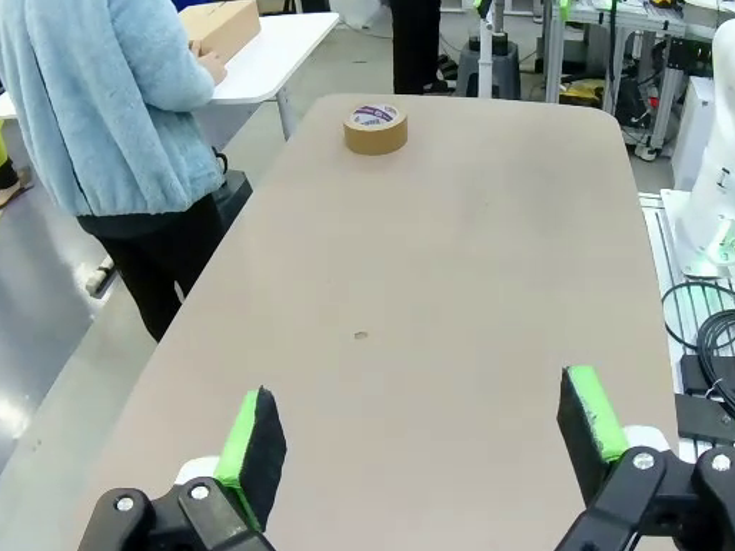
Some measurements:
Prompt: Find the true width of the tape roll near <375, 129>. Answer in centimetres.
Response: About 10.6 centimeters, judging by the image.

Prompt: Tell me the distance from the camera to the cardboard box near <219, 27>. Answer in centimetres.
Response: 121.8 centimeters, roughly.

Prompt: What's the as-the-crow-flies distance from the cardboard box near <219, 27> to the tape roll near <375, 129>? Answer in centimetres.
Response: Approximately 66.6 centimeters.

